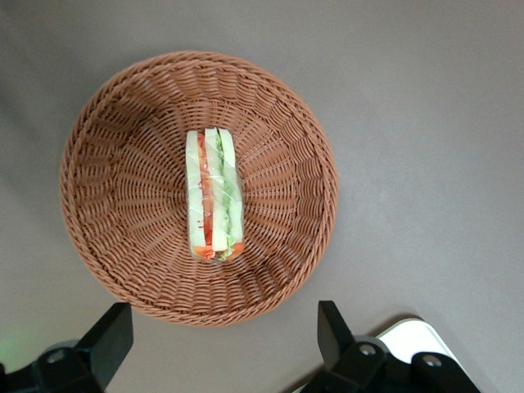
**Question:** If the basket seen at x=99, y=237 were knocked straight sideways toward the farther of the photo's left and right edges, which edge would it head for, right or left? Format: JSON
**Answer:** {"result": "right"}

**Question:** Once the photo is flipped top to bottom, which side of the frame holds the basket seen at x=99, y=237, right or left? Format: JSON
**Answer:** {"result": "left"}

